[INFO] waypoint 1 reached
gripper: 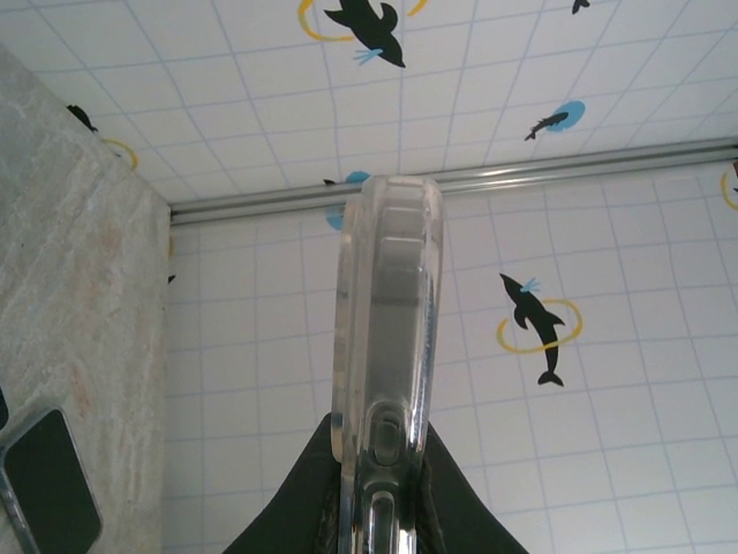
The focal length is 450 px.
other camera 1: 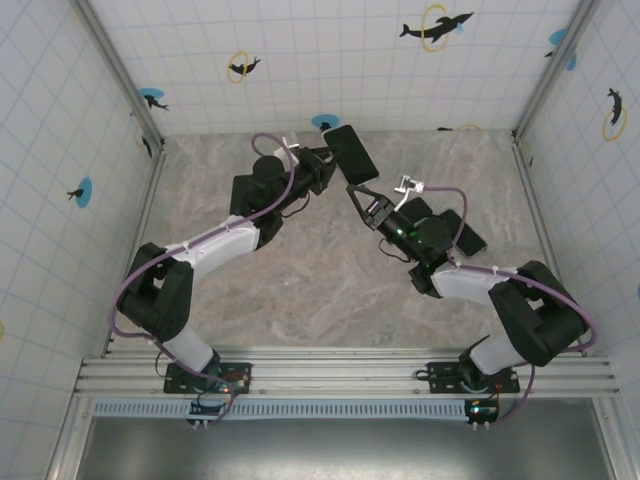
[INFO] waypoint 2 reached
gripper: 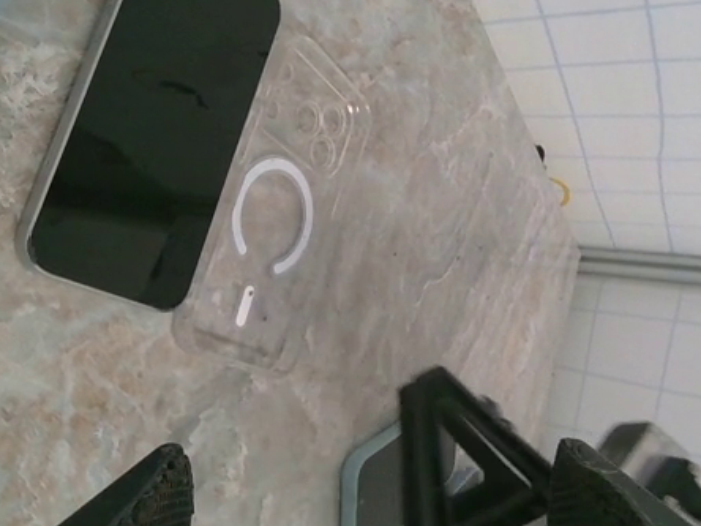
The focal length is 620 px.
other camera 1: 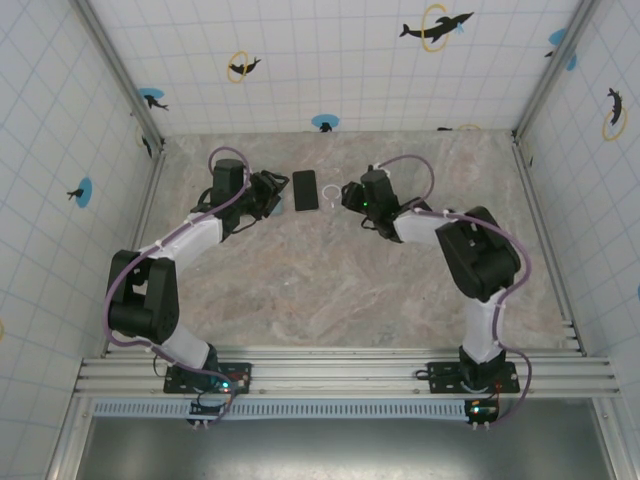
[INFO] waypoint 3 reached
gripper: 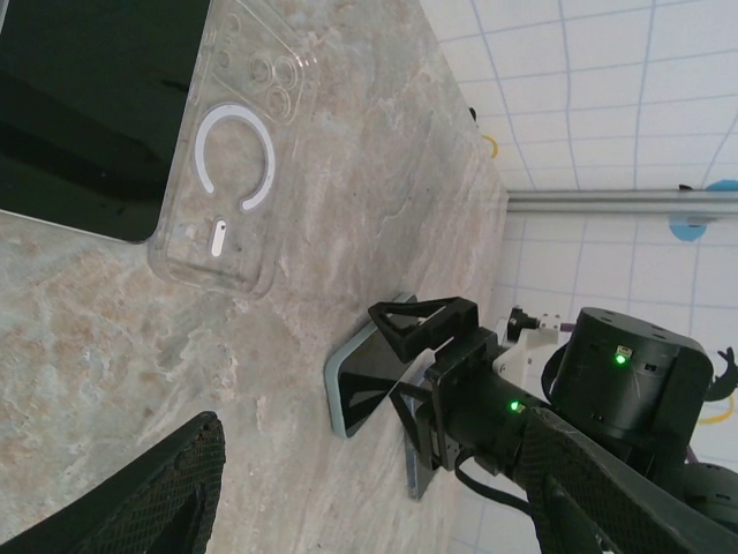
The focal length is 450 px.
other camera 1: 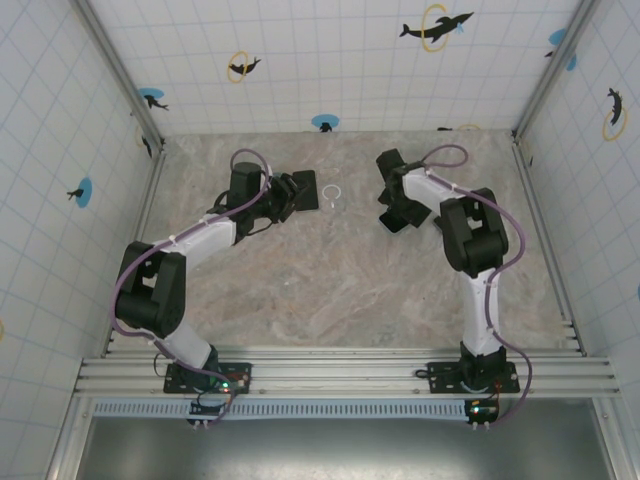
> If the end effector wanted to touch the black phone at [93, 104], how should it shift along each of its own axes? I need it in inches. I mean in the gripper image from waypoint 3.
4.2 in left, then 2.1 in up, then 4.5 in forward
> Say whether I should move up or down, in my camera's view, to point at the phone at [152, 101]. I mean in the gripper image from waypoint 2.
up
